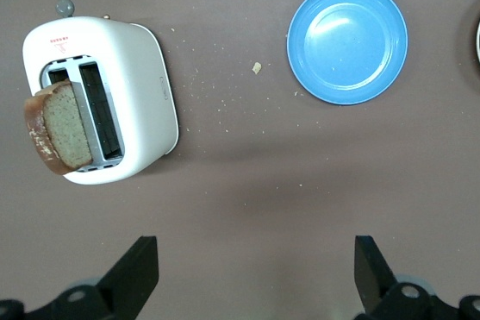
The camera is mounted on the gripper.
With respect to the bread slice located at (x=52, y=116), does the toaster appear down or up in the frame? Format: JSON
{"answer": "up"}

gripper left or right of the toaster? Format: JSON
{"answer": "right"}

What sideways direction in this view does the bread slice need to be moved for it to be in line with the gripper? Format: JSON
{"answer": "right"}

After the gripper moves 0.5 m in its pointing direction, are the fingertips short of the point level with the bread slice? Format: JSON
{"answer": false}

